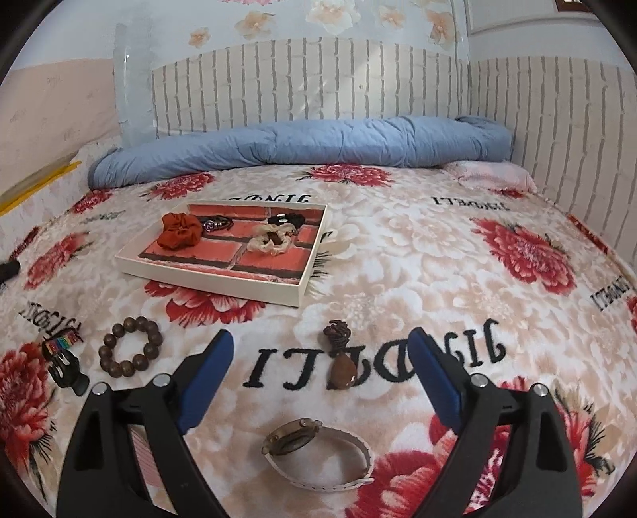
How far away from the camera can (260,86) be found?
1.015 m

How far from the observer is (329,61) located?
0.950m

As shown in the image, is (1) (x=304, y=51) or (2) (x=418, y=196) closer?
(2) (x=418, y=196)

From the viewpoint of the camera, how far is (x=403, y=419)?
6.58 inches

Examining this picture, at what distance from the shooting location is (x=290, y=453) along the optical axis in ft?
0.486

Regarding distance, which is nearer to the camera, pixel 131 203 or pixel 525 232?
pixel 525 232

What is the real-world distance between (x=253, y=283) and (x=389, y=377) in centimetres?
18.1

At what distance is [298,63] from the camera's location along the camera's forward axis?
952mm

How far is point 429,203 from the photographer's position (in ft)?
1.828

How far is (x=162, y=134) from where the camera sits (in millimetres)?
1099

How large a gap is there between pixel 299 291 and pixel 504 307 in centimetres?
28.0

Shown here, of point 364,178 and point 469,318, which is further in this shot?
point 364,178

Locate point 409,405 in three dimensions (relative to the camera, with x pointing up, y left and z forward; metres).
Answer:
(-0.126, -0.079, 0.178)

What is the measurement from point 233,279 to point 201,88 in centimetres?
131.2

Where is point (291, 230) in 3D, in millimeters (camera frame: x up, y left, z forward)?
(53, 47, 409)

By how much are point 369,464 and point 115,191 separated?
1300 mm

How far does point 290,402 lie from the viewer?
0.624 feet
